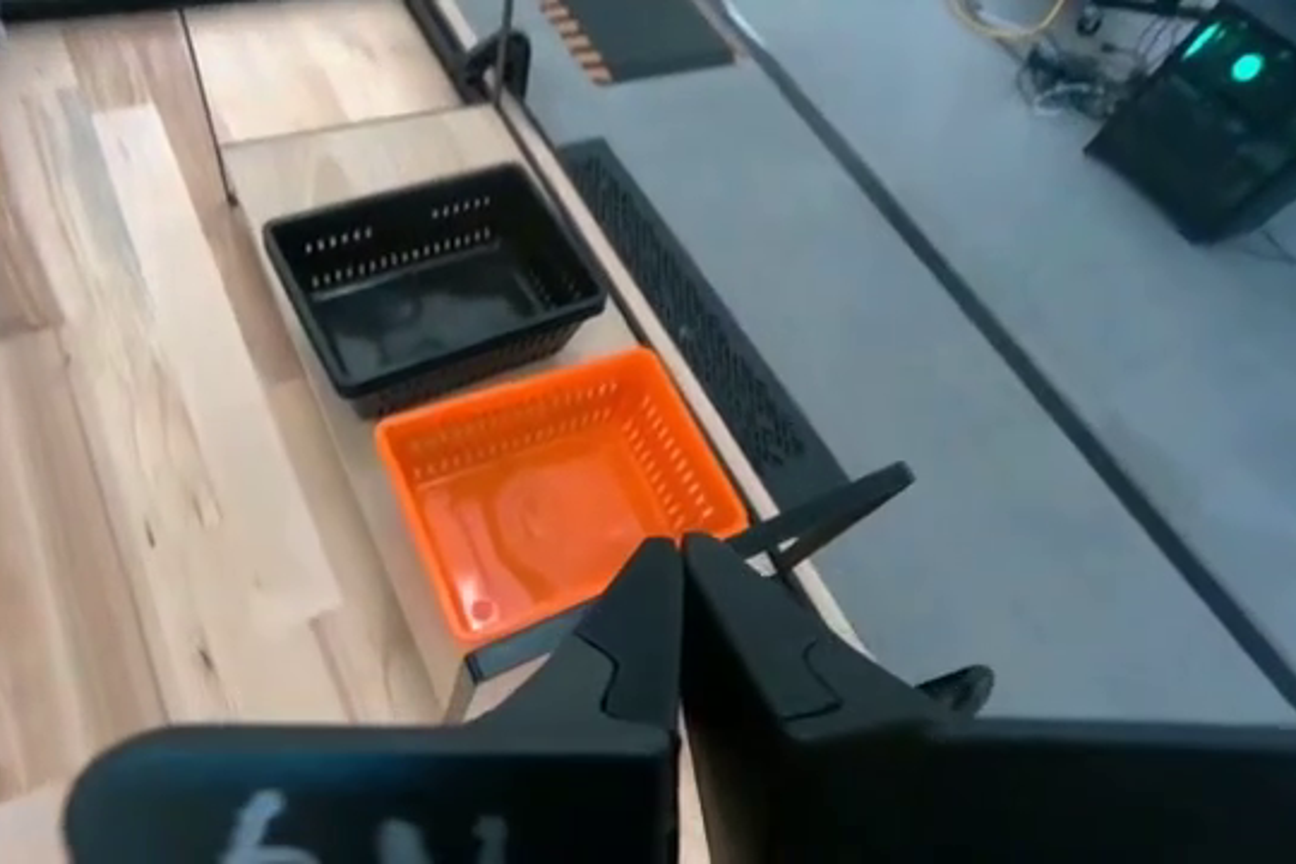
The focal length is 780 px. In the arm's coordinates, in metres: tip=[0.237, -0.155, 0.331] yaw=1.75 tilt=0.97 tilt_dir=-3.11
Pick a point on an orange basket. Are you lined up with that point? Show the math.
Orange basket: pixel (553, 466)
Where the gripper would land if lowered straight down: (484, 844)
Gap right in the image ≈ 0.018 m
Gap up in the image ≈ 0.184 m
Image right, in the arm's axes = (cos(yaw), sin(yaw)) = (cos(1.75), sin(1.75)) = (-0.178, 0.984)
Image up, in the arm's axes = (-sin(yaw), cos(yaw)) = (-0.984, -0.178)
Move = gap right × image right + gap up × image up = 0.018 × (-0.178, 0.984) + 0.184 × (-0.984, -0.178) = (-0.184, -0.015) m
New position = tip + move = (0.237, -0.155) + (-0.184, -0.015) = (0.053, -0.170) m
Distance to move = √((-0.184)² + (-0.015)²) = 0.185 m
Lined up (within 0.02 m)? 0.185 ≥ 0.02, so no
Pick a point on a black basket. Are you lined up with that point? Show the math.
Black basket: pixel (435, 277)
Where the gripper would land if lowered straight down: (484, 844)
Gap right in the image ≈ -0.062 m
Gap up in the image ≈ 0.302 m
Image right, in the arm's axes = (cos(yaw), sin(yaw)) = (cos(1.75), sin(1.75)) = (-0.178, 0.984)
Image up, in the arm's axes = (-sin(yaw), cos(yaw)) = (-0.984, -0.178)
Move = gap right × image right + gap up × image up = -0.062 × (-0.178, 0.984) + 0.302 × (-0.984, -0.178) = (-0.286, -0.115) m
New position = tip + move = (0.237, -0.155) + (-0.286, -0.115) = (-0.049, -0.270) m
Distance to move = √((-0.286)² + (-0.115)²) = 0.308 m
Lined up (within 0.02 m)? 0.308 ≥ 0.02, so no
